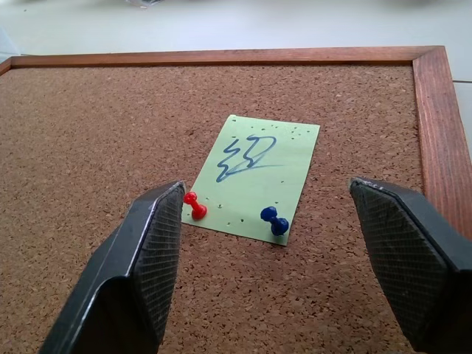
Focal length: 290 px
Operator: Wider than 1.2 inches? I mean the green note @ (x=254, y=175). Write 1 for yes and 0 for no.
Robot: 1
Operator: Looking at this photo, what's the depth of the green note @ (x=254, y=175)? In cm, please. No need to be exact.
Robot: 14
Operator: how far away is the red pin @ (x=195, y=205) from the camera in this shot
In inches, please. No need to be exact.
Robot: 5
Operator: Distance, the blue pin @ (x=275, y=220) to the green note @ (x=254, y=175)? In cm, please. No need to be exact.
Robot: 3
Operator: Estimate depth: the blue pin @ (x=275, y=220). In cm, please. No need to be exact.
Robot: 12
